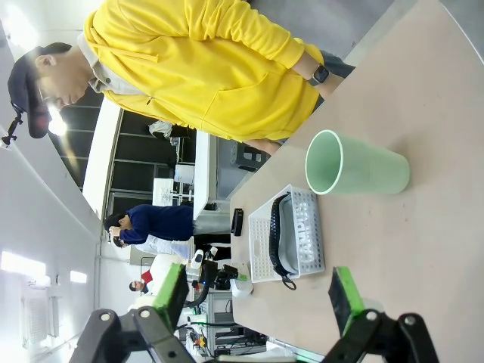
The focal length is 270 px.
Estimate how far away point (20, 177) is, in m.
2.11
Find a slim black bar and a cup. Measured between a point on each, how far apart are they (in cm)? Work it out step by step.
Slim black bar: pixel (237, 221), depth ~ 115.1 cm
Cup: pixel (355, 171), depth ~ 32.9 cm
Difference in the image plane ~ 23.5 cm
Depth difference = 115.1 - 32.9 = 82.2 cm
Distance = sqrt(difference in the image plane**2 + depth difference**2) = sqrt(23.5**2 + 82.2**2) = 85.5 cm
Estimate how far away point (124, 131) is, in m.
5.61
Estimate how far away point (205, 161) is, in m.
2.17
